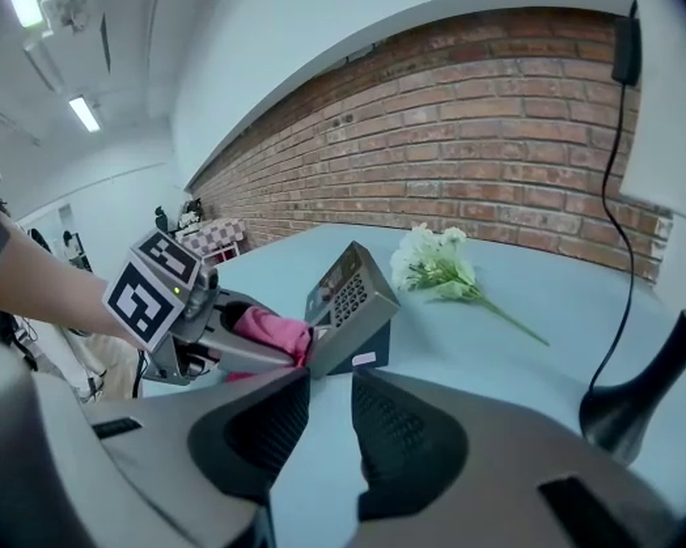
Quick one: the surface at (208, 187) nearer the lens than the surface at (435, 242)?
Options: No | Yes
No

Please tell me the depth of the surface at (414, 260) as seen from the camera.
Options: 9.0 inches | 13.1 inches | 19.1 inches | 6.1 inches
13.1 inches

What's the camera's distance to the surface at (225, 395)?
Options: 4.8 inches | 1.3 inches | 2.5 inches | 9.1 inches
2.5 inches

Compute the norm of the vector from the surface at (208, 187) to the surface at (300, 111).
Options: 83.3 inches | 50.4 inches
83.3 inches

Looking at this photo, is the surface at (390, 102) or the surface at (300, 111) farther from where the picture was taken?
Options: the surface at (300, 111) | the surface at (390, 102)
the surface at (300, 111)

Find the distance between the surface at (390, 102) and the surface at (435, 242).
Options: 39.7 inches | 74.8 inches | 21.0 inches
21.0 inches

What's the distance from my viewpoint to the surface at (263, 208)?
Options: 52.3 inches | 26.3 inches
52.3 inches

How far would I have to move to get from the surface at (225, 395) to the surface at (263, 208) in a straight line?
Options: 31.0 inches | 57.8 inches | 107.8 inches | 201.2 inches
57.8 inches

